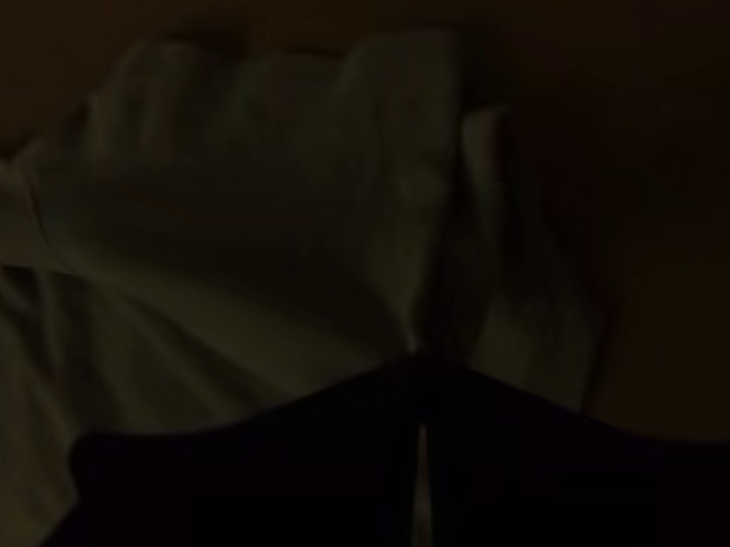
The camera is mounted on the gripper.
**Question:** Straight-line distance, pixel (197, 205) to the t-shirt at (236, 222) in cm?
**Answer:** 1.6 cm

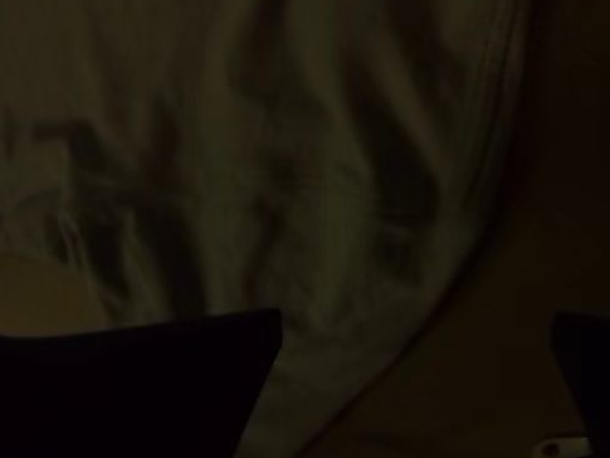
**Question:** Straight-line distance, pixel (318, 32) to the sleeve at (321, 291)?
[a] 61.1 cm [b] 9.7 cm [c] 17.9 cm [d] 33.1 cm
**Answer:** b

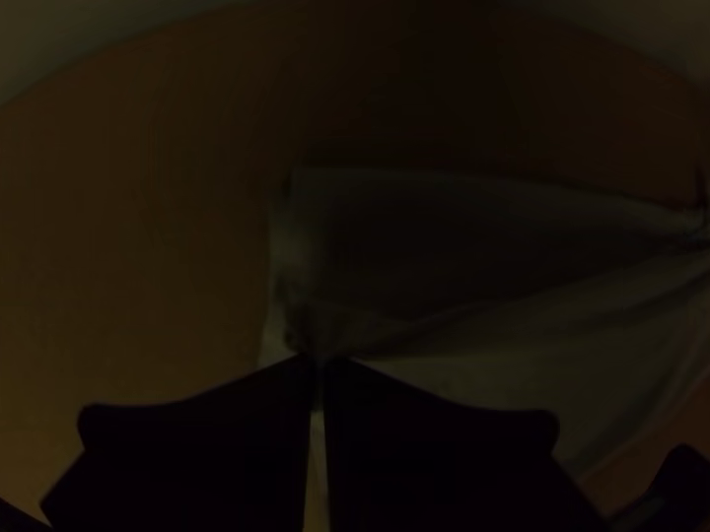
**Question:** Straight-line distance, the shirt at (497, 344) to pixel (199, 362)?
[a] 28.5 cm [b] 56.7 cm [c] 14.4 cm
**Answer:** c

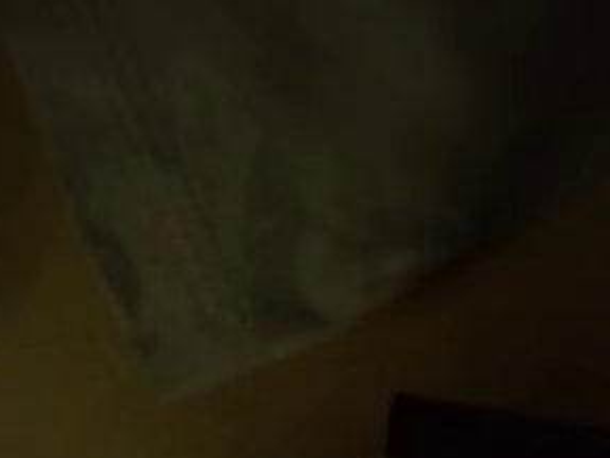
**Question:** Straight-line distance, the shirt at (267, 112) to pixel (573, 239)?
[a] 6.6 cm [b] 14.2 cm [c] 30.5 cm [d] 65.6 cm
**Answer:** a

